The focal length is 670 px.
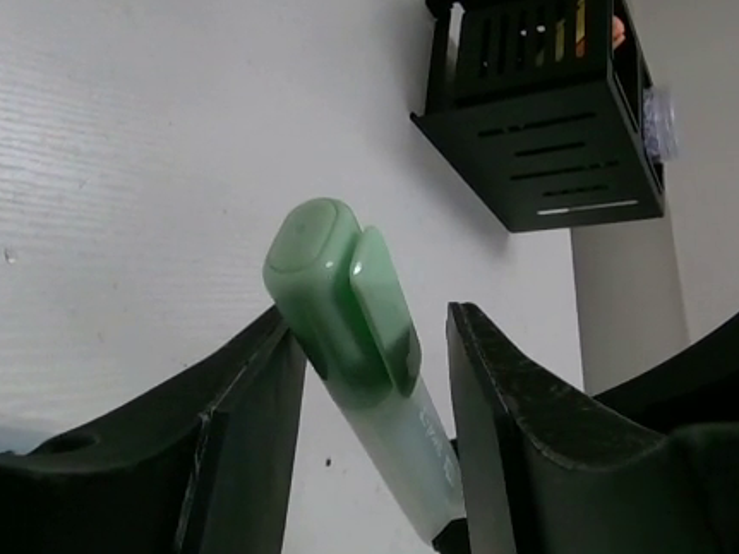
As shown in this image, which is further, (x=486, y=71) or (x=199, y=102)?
(x=486, y=71)

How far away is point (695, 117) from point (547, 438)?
2.509 ft

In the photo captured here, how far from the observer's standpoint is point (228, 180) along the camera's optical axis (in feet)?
0.957

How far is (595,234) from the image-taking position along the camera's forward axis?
0.801 meters

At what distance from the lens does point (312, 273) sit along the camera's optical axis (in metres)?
0.113

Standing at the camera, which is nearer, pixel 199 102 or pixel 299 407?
pixel 299 407

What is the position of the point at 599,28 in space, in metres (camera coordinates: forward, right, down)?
(0.394, 0.140, -0.152)

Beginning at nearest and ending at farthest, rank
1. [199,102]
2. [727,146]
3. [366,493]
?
[199,102] < [366,493] < [727,146]

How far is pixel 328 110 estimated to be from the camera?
0.359 meters

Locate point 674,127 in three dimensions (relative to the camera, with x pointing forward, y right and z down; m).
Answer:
(0.467, 0.220, -0.108)

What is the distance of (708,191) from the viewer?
726mm

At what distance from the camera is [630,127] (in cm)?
42.1

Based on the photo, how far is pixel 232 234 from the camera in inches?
11.49

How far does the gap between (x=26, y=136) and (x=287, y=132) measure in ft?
0.445

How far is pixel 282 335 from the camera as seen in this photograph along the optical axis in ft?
0.401

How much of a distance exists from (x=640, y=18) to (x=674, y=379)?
2.196 ft

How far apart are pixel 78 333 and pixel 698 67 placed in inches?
28.47

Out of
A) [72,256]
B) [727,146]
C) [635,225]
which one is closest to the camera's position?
[72,256]

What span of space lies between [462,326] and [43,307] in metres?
0.153

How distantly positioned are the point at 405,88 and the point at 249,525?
1.242 feet

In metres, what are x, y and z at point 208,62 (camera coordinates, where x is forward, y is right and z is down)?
(0.286, -0.069, -0.092)

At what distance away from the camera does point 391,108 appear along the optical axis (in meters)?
0.420

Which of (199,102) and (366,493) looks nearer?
(199,102)
